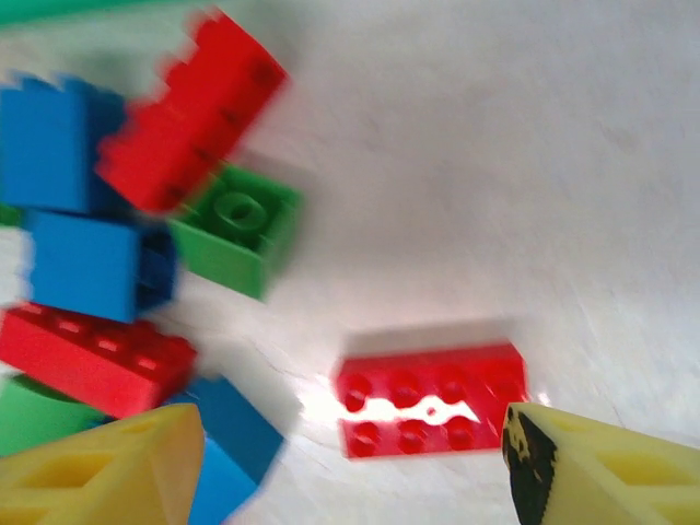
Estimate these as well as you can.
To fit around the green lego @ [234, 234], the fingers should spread 3.8cm.
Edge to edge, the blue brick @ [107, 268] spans 3.2cm.
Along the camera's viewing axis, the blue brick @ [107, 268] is 14.0cm out.
